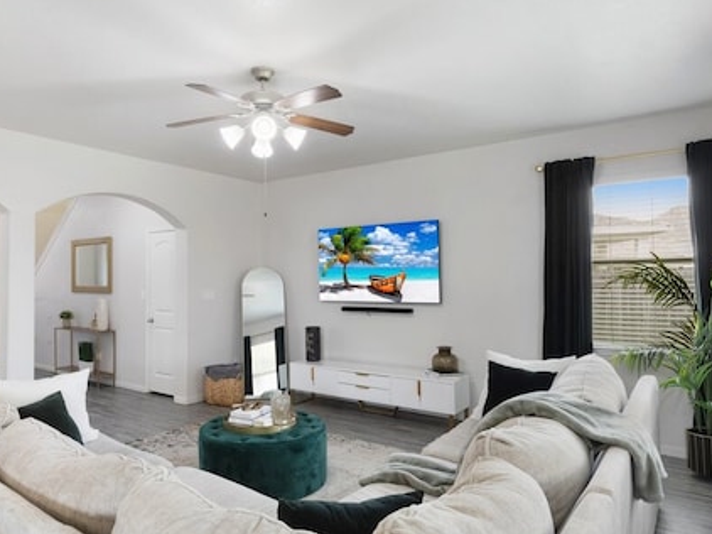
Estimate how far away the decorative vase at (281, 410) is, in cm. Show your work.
Endpoints: (279, 390), (283, 426)
Real size ≈ 23.7 cm
Size in pixels = √((283 - 279)² + (426 - 390)²) = 36 px
Focal length ≈ 520 px
Distance from the camera = focal length · real size / size in pixels = 520 · 23.7 / 36 = 342.3 cm
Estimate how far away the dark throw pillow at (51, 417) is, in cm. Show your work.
Endpoints: (56, 391), (81, 444)
Real size ≈ 29.3 cm
Size in pixels = √((81 - 56)² + (444 - 391)²) = 59 px
Distance from the camera = focal length · real size / size in pixels = 520 · 29.3 / 59 = 258.2 cm
